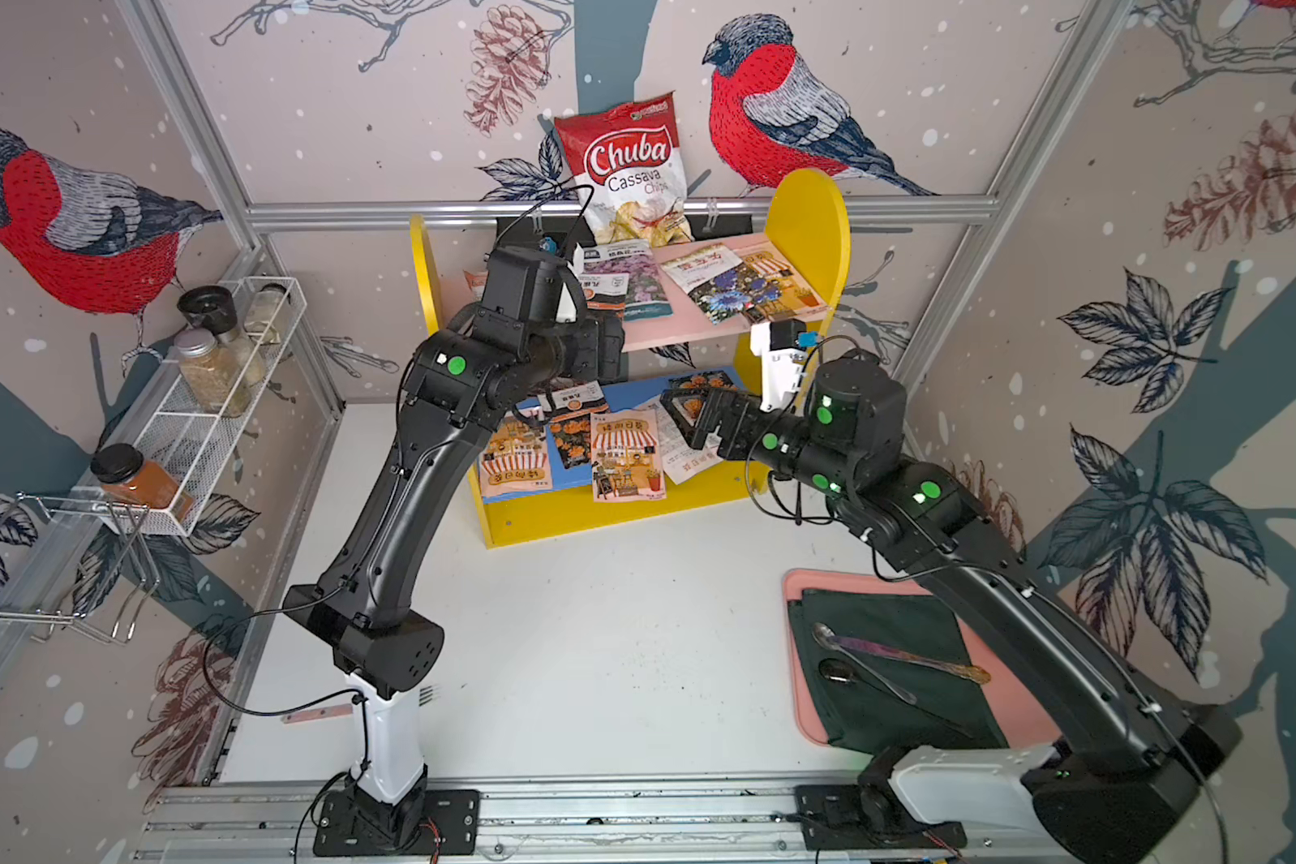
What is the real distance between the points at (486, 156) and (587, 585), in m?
0.70
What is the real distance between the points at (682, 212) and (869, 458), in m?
0.55
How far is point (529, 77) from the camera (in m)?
0.83
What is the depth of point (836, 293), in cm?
74.5
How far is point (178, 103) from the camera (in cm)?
80.6
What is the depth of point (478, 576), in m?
0.98
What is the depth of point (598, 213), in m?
0.88
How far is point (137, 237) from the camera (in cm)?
76.7
